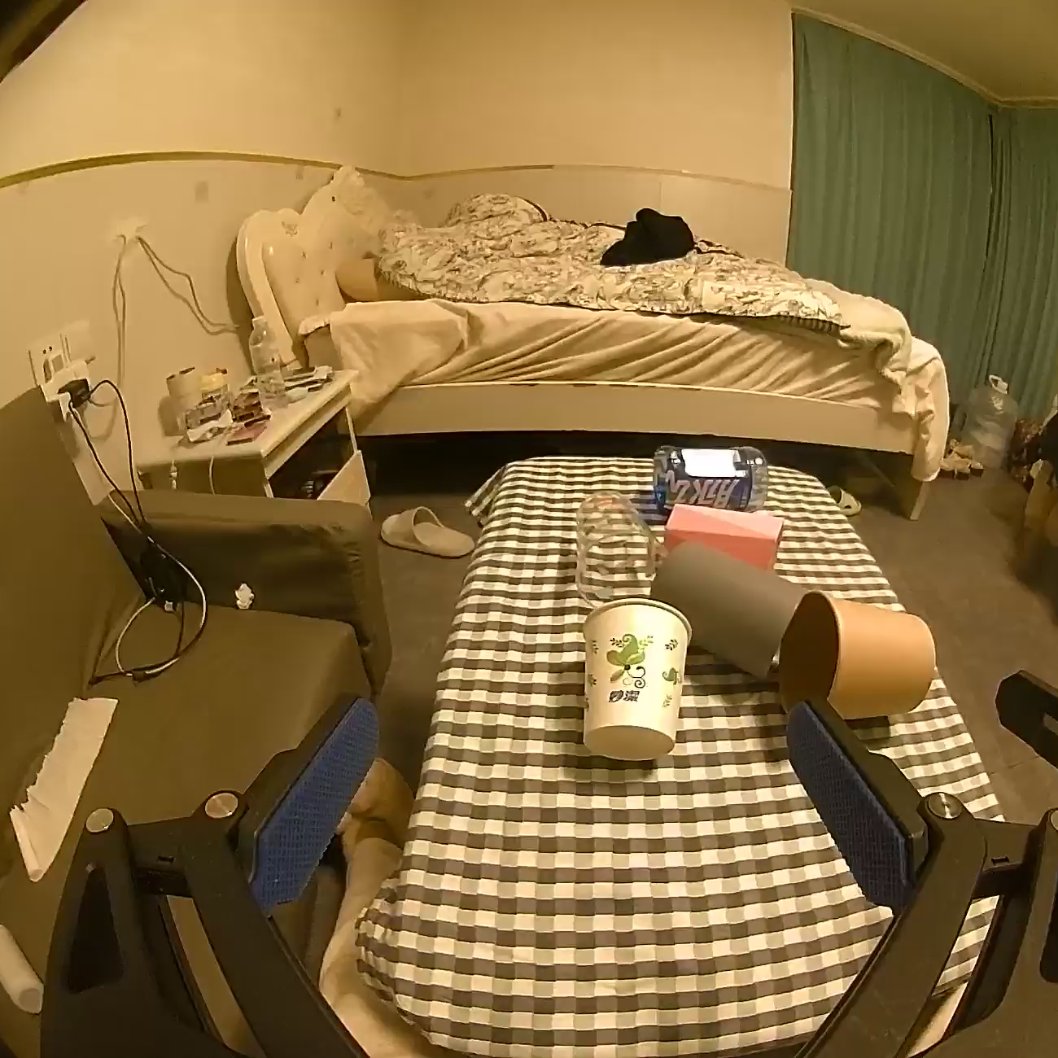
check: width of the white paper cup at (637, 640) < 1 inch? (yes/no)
No
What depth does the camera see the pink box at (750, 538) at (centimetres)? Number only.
38.9
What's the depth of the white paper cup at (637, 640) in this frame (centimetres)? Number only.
29.2
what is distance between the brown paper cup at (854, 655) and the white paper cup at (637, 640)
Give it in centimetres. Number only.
13.3
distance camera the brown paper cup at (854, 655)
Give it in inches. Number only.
10.4
